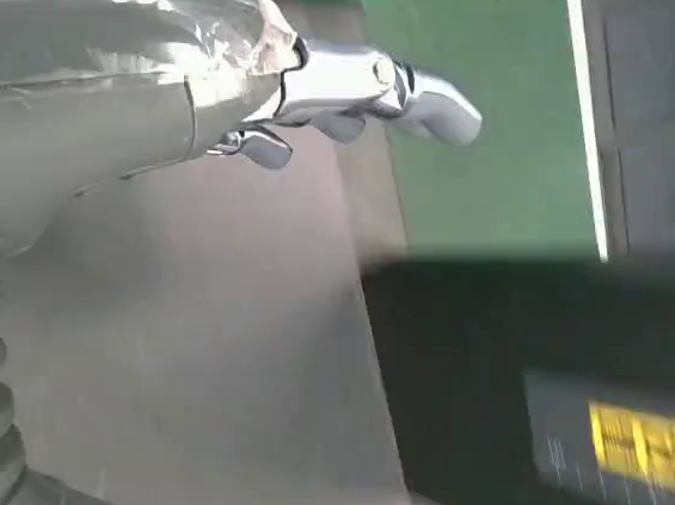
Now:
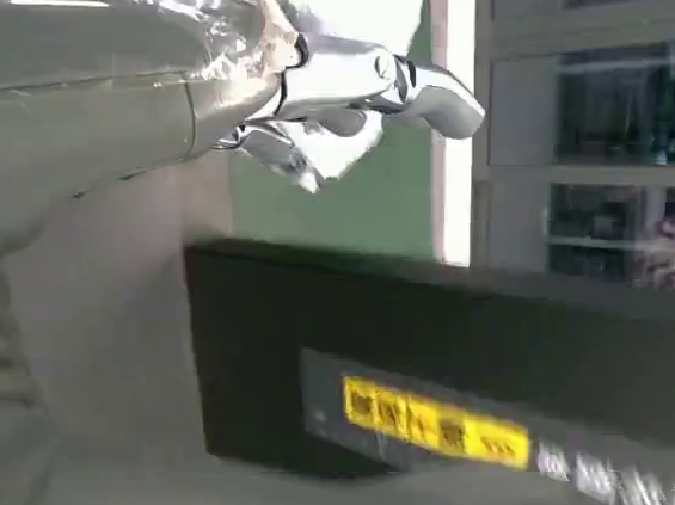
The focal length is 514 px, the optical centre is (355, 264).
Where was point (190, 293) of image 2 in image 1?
[373, 322]
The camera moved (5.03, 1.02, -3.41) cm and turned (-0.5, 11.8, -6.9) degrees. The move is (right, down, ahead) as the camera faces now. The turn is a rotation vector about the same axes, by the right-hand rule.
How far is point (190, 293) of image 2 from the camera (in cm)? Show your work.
Same point in image 1: (373, 322)
Lens distortion: small
With the camera's turn undone = (373, 322) rotated by (0.5, -11.8, 6.9) degrees = (260, 314)
Shift in x = 260 − 190 = 70 px
Pixels from centre = 260 − 355 = -95 px
Depth = (focal length × move right − pixels from centre × move ahead) / shift = (514 × 5.03 − (-95) × (-3.41)) / 70 = (2585.42 − 323.95) / 70 = 2261.47 / 70 = 32.3 cm
